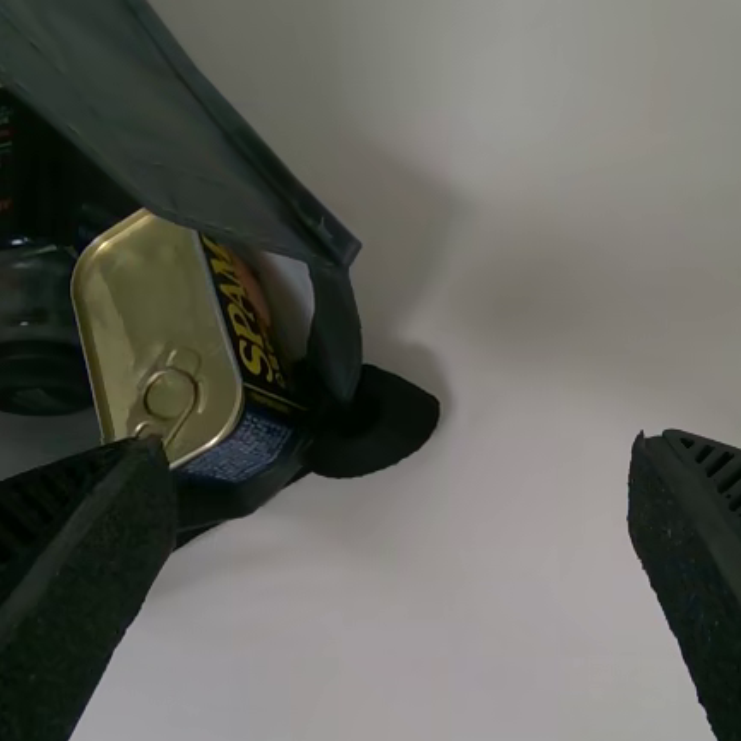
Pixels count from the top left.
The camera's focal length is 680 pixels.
Which side edge of the frame is the dark bottle seen at (24, 204) closest to: left or right?
Answer: left
Poking the dark bottle seen at (24, 204) so it moves toward the image's vertical centre line: right or left side?
Answer: left
